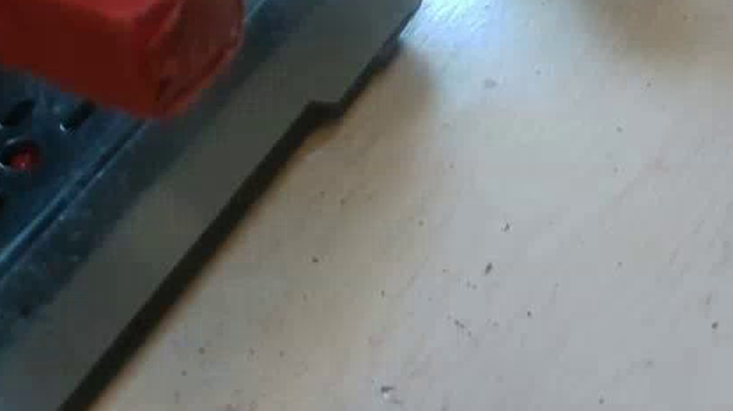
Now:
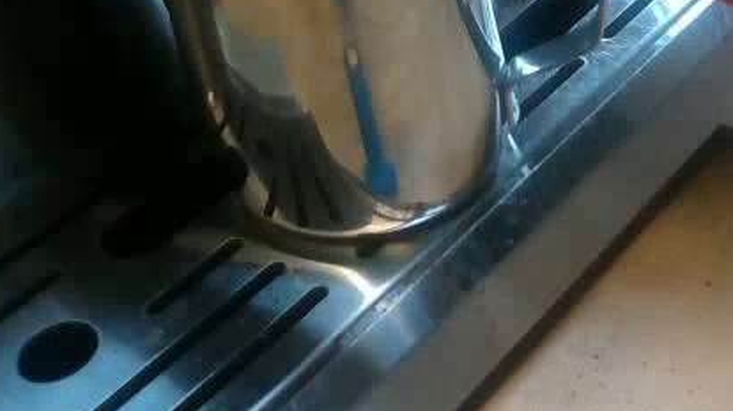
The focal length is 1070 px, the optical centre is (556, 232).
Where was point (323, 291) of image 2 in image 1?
out of view
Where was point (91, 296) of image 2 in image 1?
out of view
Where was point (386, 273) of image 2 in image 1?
out of view
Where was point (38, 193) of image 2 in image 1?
out of view
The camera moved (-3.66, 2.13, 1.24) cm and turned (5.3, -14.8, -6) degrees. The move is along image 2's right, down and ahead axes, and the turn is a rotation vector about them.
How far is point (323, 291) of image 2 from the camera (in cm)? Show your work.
Same point in image 1: out of view, so can't triangulate
Depth by eye: about 26.8 cm
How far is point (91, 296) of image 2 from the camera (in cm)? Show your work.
Same point in image 1: out of view, so can't triangulate
Depth by eye: about 27.1 cm
